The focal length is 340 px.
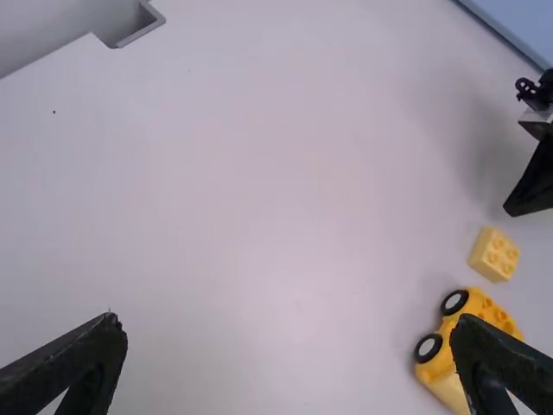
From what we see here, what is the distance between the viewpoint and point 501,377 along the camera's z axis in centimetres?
7.4

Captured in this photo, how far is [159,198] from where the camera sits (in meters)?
0.280

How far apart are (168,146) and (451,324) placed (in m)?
0.283

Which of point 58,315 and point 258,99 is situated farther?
point 258,99

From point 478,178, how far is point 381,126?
0.118 m

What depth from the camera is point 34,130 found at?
0.910 feet

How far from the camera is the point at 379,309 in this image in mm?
287

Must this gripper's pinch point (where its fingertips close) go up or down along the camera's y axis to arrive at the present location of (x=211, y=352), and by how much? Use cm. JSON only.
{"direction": "down", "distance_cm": 7.1}

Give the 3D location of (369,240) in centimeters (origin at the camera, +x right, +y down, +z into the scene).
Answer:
(7.8, 2.7, 30.7)

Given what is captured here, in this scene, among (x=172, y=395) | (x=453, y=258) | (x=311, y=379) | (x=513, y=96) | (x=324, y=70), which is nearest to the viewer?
(x=172, y=395)

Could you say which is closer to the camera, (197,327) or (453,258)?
(197,327)

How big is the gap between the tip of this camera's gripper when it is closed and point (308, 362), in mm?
188

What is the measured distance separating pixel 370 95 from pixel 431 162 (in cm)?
9.8

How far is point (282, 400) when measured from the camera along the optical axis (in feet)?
0.817

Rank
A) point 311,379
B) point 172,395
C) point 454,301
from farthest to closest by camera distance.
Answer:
1. point 454,301
2. point 311,379
3. point 172,395

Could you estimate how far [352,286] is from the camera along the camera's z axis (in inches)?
11.39

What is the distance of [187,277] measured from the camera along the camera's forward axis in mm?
264

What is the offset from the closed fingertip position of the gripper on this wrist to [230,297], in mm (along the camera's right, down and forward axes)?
(-43, 34, 171)

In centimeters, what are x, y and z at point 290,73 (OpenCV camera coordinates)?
(0.7, -14.3, 35.2)

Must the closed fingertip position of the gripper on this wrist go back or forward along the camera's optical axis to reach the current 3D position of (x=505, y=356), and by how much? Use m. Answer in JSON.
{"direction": "back", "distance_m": 0.023}

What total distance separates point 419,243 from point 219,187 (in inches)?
7.58

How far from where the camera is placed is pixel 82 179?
0.893ft

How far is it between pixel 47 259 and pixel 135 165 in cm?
9.7

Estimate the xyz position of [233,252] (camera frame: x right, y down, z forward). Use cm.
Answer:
(-4.1, 3.5, 27.8)

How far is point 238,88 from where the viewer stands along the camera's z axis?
33.2cm

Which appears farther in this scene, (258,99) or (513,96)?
(513,96)

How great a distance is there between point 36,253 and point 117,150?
10.0 centimetres
